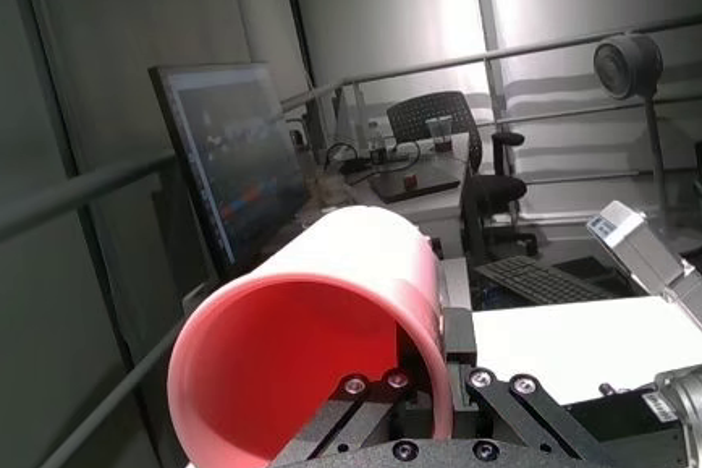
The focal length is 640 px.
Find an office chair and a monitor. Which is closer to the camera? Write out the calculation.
Office chair: at (494, 193), depth ≈ 297.0 cm
Monitor: at (228, 165), depth ≈ 117.1 cm
Compare the depths: 117.1 < 297.0
Answer: monitor
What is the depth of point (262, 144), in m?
1.387
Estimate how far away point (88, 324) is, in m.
1.289
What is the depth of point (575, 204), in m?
3.281
